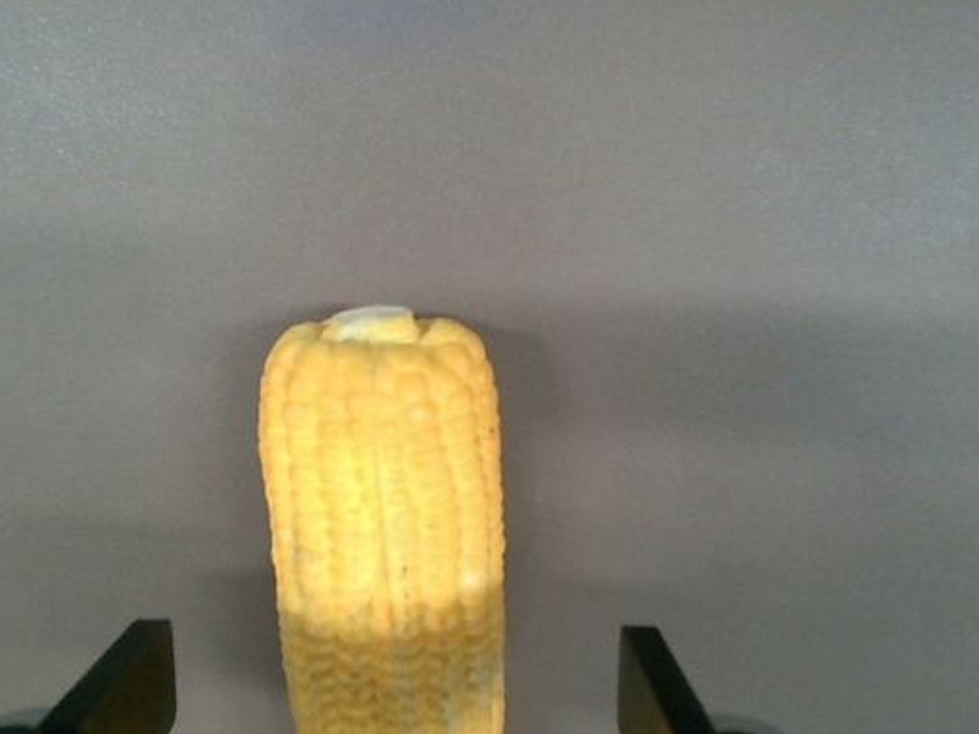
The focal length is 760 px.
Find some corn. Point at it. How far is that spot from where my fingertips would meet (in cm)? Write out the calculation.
Where the fingertips would meet: pixel (403, 642), depth ≈ 16.4 cm
Corn: pixel (380, 421), depth ≈ 14.1 cm
Ahead = object depth − fingertip depth = 14.1 − 16.4 = -2.3 cm
Right of the fingertips ≈ -0.3 cm
Down from the fingertips ≈ -5.0 cm
Straight-line distance = √(ahead² + right² + down²) = √((-2.3)² + (-0.3)² + (-5.0)²) = 5.5 cm
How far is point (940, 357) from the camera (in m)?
0.184
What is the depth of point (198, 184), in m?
0.173
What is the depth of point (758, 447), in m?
0.188
